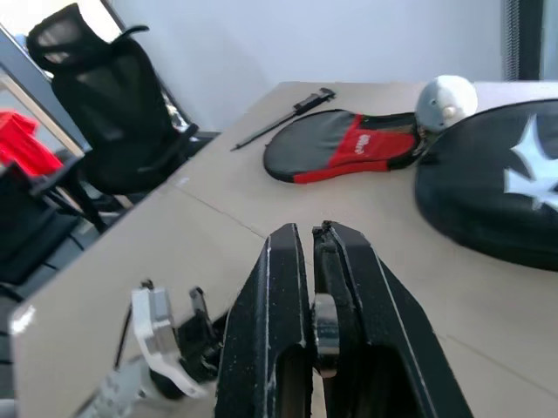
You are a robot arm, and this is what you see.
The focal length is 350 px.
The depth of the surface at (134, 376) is 0.288 m.
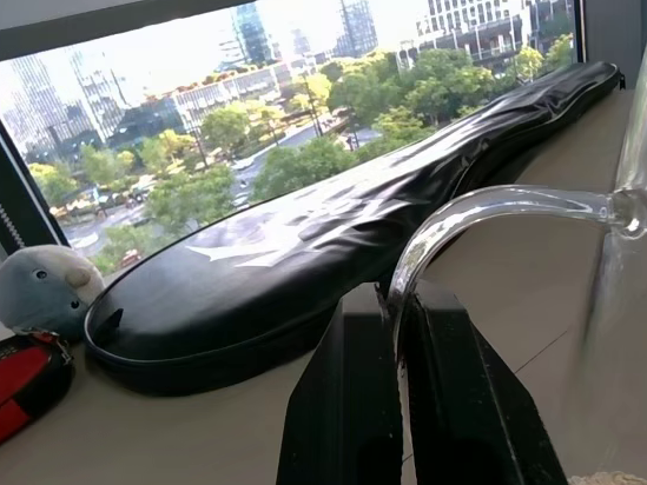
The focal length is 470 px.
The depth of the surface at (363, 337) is 0.072 m.
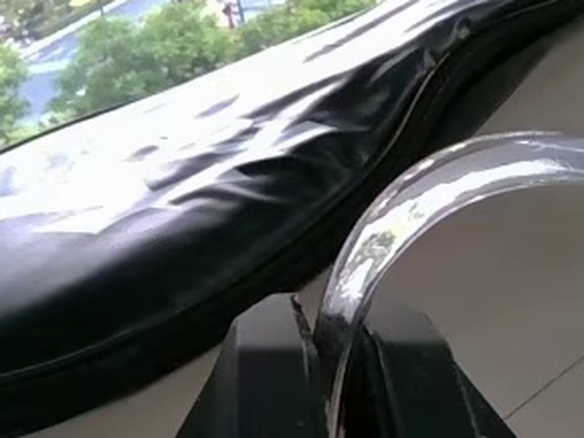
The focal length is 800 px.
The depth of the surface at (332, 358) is 0.085 m.
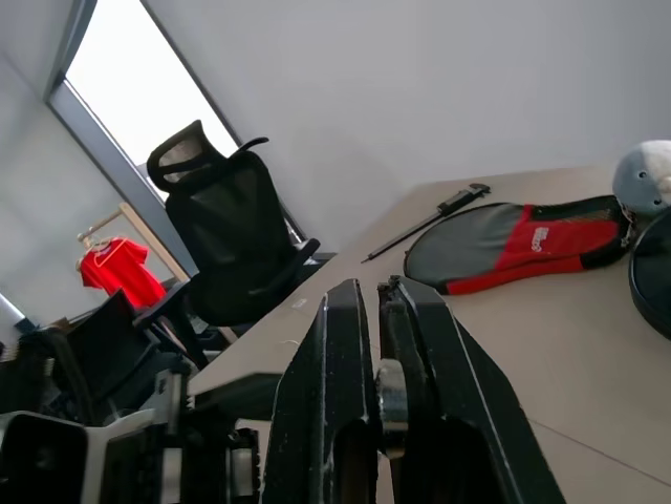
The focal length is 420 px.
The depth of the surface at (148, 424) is 0.170 m.
